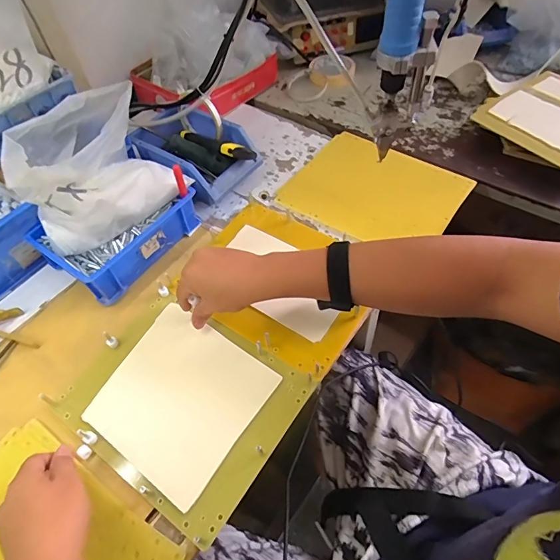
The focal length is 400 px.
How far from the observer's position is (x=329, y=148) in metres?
0.69

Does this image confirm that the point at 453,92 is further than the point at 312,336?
Yes

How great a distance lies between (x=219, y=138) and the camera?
0.65 m

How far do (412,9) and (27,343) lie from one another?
57.6cm

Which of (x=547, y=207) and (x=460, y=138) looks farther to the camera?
(x=460, y=138)

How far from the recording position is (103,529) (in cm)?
38.6

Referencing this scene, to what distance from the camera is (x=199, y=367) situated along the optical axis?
485mm

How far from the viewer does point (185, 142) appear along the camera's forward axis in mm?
637

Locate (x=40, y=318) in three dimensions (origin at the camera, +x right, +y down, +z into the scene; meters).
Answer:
(-0.316, 0.051, 0.533)

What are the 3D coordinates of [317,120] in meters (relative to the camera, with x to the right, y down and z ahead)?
(0.071, -0.301, 0.761)

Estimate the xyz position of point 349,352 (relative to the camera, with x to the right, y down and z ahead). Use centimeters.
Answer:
(11.3, 11.7, 65.2)

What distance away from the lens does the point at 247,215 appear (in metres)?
0.62

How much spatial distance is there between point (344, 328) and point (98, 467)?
1.021ft

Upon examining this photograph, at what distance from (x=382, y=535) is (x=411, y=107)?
49.3 cm

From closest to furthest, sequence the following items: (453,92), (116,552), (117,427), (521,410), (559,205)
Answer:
(116,552) < (117,427) < (559,205) < (453,92) < (521,410)

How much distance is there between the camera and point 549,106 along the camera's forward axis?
2.191 ft

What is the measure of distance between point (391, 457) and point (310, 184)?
0.41 metres

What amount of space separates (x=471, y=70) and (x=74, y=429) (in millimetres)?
889

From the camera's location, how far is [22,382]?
486 millimetres

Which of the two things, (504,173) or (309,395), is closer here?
(309,395)

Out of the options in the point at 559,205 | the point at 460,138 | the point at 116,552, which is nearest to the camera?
the point at 116,552

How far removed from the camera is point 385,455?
1.740 feet

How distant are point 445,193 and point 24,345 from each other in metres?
0.63
